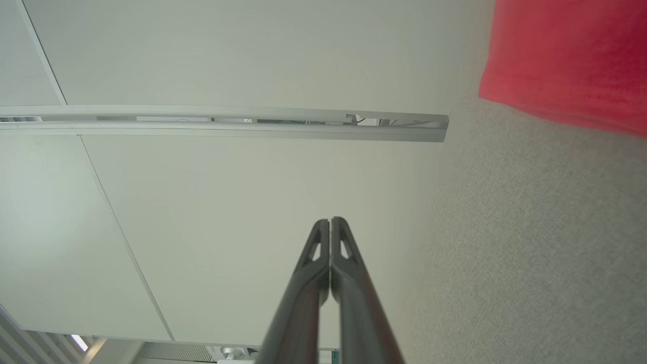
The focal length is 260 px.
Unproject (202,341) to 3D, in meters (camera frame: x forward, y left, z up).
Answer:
(1.119, 0.547, -0.718)

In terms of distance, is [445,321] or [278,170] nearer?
[445,321]

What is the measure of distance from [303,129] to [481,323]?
591mm

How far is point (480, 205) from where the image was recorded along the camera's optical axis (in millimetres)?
254

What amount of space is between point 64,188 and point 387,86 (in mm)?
1036

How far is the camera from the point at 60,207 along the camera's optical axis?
0.861 metres

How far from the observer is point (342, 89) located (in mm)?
661

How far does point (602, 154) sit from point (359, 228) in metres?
0.700

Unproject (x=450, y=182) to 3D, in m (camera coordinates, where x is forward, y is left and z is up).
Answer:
(0.332, -0.162, -0.001)

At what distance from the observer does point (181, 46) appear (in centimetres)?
64.7

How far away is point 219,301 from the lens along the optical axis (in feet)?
3.313

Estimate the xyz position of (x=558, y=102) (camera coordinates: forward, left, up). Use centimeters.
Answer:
(12.5, -11.5, 3.9)

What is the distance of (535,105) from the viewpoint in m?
0.138

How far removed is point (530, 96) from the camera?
0.460 ft

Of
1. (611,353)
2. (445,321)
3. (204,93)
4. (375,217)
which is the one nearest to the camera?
(611,353)

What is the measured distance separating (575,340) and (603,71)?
0.150 metres

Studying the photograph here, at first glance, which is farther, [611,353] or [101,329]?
[101,329]

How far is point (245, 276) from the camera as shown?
945mm

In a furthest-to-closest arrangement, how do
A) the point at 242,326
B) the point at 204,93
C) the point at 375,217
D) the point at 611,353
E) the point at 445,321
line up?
the point at 242,326
the point at 375,217
the point at 204,93
the point at 445,321
the point at 611,353

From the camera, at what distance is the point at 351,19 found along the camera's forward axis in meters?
0.594

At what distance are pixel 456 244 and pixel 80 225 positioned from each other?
116.2 cm

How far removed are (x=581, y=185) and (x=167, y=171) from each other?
2.911 ft

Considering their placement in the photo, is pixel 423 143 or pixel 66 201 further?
pixel 66 201
